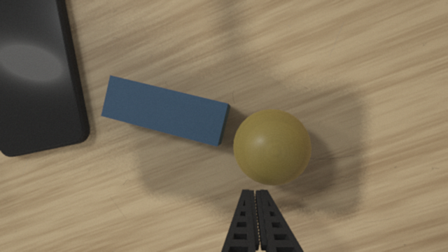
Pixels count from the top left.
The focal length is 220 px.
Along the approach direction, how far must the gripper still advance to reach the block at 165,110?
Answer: 3.9 centimetres
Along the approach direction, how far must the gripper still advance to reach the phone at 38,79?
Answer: 6.9 centimetres
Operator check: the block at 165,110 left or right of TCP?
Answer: left
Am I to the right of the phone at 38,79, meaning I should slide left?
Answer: yep
